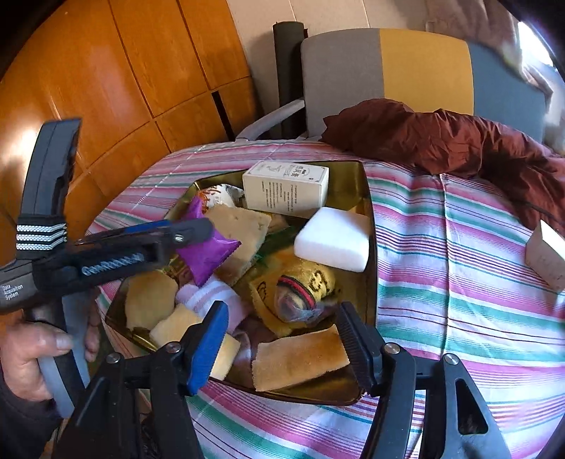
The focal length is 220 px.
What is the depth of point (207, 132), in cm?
102.9
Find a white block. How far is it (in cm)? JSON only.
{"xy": [334, 238], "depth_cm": 16.8}
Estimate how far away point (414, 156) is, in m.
0.276
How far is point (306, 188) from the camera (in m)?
0.233
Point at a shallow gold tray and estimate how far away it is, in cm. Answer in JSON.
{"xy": [348, 188], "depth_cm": 29.2}
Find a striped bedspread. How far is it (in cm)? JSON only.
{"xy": [458, 289], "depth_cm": 16.7}
